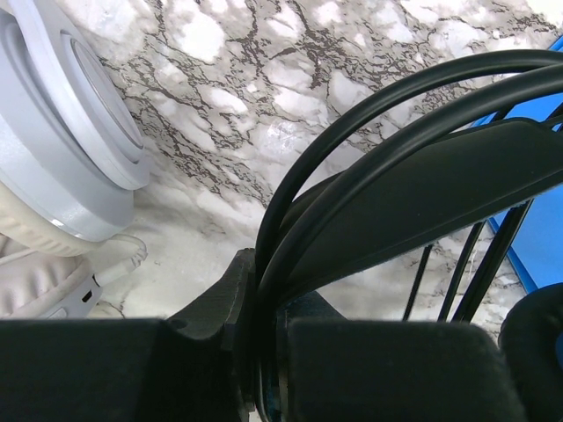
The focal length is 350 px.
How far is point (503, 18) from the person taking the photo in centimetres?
21.8

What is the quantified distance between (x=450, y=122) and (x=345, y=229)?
0.036 m

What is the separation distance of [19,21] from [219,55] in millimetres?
91

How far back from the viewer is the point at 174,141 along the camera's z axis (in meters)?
0.175

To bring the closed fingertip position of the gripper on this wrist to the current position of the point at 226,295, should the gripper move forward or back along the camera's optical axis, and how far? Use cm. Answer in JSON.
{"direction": "back", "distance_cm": 5.5}

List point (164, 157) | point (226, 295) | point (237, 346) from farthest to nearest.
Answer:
point (164, 157) > point (226, 295) > point (237, 346)

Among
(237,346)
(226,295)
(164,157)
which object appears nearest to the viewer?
(237,346)

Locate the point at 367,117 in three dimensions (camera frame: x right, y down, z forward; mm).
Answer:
(25, -29, 102)

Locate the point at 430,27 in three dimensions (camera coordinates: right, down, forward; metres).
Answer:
(0.087, -0.112, 0.204)

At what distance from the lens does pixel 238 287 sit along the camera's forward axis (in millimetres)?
100

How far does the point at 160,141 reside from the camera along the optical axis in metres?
0.173

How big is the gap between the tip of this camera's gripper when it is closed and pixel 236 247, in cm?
5.7

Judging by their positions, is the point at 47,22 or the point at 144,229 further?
the point at 144,229

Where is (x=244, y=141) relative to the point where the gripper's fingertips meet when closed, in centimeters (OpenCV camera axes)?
(-1.5, -5.9, 3.8)

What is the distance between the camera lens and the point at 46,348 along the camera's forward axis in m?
0.033

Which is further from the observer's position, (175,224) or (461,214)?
(175,224)

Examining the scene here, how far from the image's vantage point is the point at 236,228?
0.199 m

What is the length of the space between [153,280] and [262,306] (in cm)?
12.0

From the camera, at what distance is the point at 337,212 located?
83mm

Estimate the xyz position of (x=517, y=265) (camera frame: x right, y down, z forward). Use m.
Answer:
(0.189, 0.041, 0.277)

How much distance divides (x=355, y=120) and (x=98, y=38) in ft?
0.419

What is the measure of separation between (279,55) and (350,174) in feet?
0.411

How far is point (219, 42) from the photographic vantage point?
6.69 inches

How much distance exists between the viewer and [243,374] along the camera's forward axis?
7.7 cm

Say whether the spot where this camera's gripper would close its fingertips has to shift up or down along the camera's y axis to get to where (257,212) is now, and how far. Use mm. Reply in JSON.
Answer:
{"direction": "up", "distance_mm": 21}

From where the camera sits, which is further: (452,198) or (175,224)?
(175,224)

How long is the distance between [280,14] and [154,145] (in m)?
0.093
